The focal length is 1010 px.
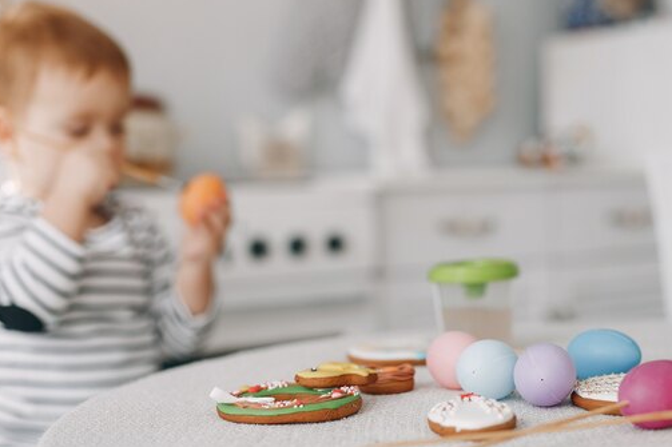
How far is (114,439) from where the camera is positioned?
63cm

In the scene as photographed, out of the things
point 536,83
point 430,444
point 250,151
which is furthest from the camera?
point 536,83

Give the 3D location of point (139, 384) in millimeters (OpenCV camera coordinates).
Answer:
(-156, 129, 809)

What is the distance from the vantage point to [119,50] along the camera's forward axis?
4.26 ft

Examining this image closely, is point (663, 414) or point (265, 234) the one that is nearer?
point (663, 414)

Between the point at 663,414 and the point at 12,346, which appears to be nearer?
the point at 663,414

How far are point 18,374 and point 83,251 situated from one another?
18cm

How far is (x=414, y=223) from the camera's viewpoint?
7.20 ft

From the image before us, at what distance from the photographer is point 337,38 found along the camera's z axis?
8.43ft

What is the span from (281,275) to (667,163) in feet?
2.88

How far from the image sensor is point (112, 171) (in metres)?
1.19

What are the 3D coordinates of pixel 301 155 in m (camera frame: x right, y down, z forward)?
(-0.08, -0.16, 2.45)

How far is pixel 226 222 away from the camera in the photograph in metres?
1.25

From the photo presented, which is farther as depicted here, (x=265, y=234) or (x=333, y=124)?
(x=333, y=124)

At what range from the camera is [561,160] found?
2.63m

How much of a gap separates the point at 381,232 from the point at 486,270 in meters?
1.31

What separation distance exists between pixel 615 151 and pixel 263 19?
3.35 ft

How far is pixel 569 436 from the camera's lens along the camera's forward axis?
597 mm

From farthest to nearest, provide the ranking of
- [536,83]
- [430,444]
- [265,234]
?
[536,83] > [265,234] > [430,444]

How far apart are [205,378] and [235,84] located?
176 centimetres

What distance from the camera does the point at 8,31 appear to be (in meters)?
1.27

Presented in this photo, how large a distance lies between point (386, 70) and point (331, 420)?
1962 millimetres

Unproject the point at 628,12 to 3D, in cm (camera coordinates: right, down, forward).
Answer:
(87, -63, 301)
